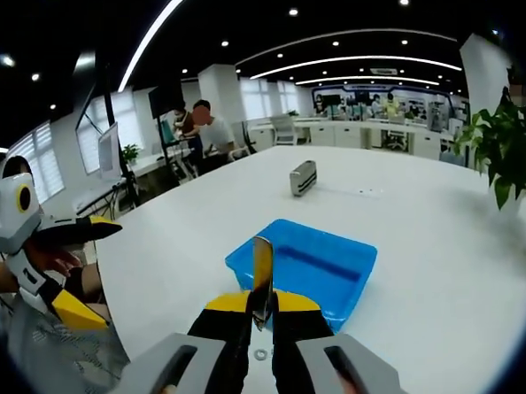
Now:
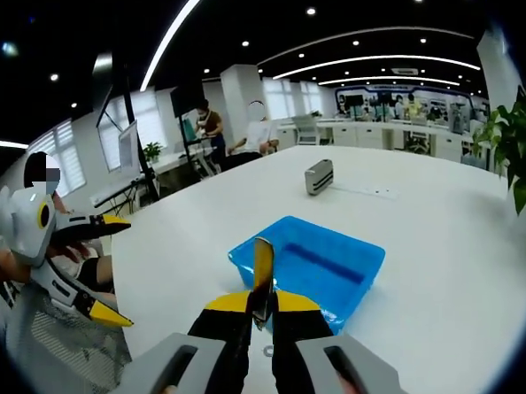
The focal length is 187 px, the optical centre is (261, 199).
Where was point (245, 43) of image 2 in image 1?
[224, 43]
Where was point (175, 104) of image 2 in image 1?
[153, 105]
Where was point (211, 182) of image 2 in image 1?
[194, 185]
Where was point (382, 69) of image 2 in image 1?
[361, 69]
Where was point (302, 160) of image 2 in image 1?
[285, 161]
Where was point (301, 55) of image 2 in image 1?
[280, 55]
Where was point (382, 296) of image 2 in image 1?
[377, 293]
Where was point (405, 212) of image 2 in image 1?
[389, 210]
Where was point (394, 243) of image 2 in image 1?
[382, 241]
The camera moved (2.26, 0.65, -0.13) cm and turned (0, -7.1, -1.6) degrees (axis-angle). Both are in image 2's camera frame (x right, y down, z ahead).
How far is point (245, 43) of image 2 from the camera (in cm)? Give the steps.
Match in image 1: (224, 43)
Lens distortion: too large to triangulate
Depth by eye ≈ 249.7 cm
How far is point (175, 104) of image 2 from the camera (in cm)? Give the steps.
Match in image 1: (153, 105)
Lens distortion: too large to triangulate
Depth by eye ≈ 169.1 cm
